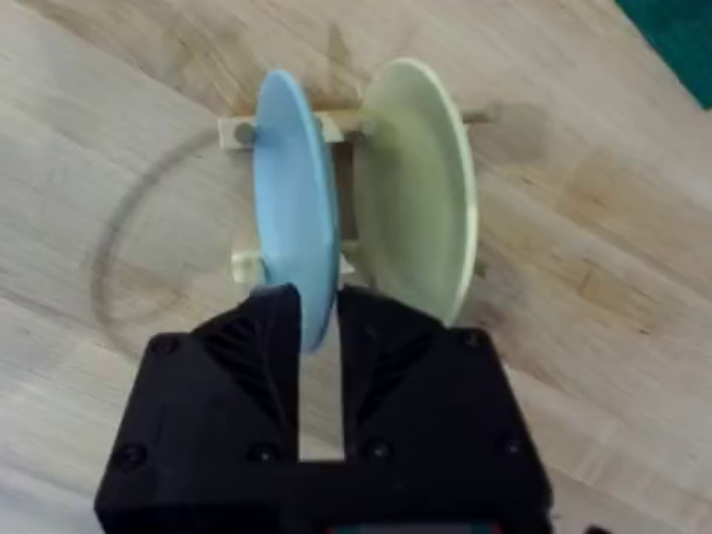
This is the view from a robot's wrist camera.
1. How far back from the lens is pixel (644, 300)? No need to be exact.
Roughly 34 centimetres.
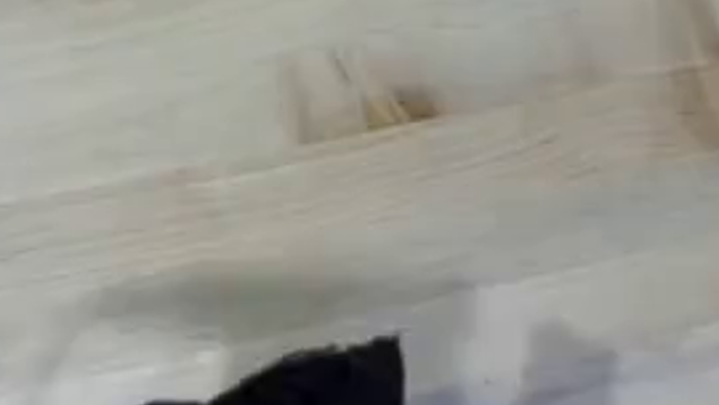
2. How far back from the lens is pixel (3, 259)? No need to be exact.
Roughly 48 centimetres.
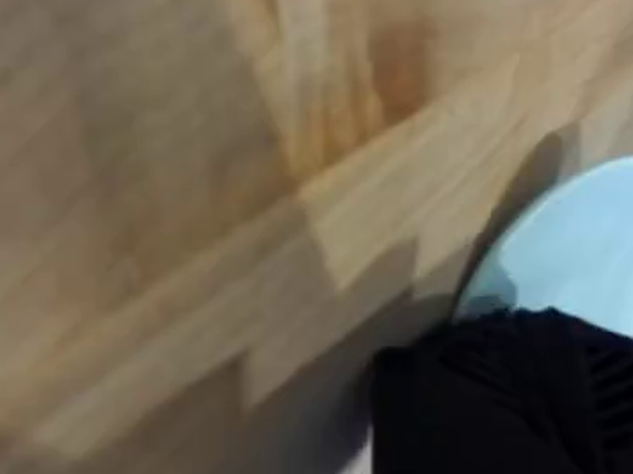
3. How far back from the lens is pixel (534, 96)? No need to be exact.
Roughly 17 centimetres.
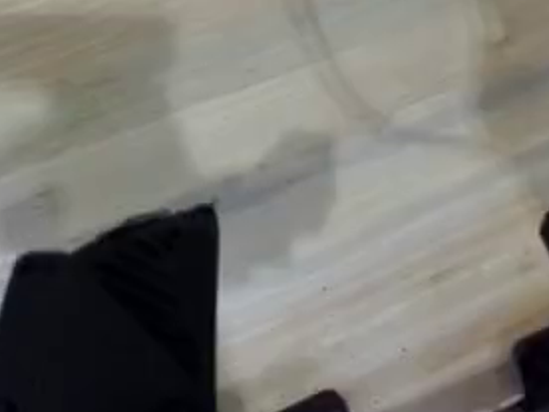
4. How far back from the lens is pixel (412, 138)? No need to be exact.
Roughly 46 centimetres.
